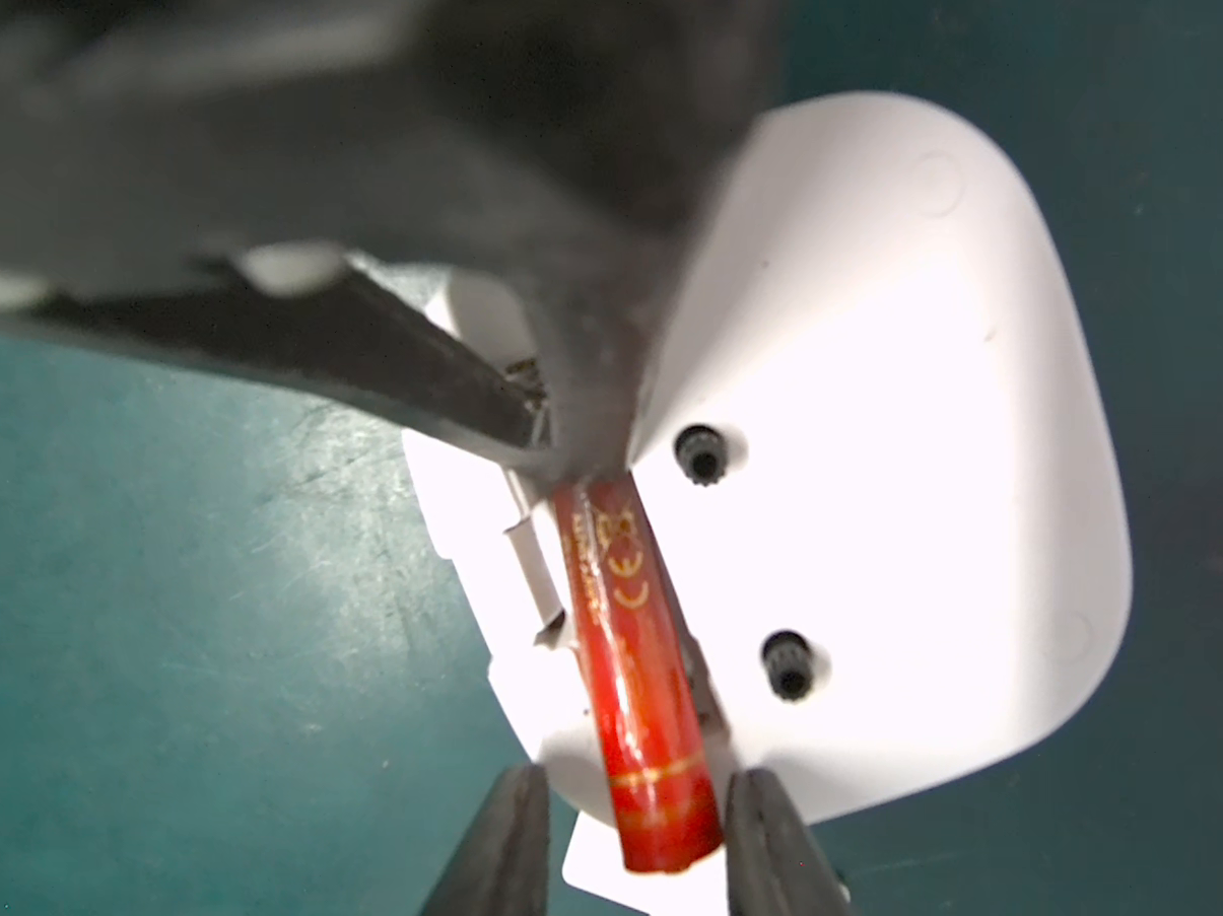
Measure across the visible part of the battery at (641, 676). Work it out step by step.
True size ≈ 1.3 cm
Edge pixels: (587, 688), (684, 667)
Size in pixels = √((684 − 587)² + (688 − 667)²) = 99 px
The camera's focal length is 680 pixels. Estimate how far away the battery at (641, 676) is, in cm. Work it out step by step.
Distance from the camera = focal length × true size / size in pixels = 680 × 1.3 / 99 = 8.9 cm
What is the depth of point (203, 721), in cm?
15.2
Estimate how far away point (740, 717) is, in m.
0.098
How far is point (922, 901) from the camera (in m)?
0.146
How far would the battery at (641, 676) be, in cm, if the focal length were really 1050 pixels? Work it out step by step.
Distance from the camera = focal length × true size / size in pixels = 1050 × 1.3 / 99 = 13.8 cm
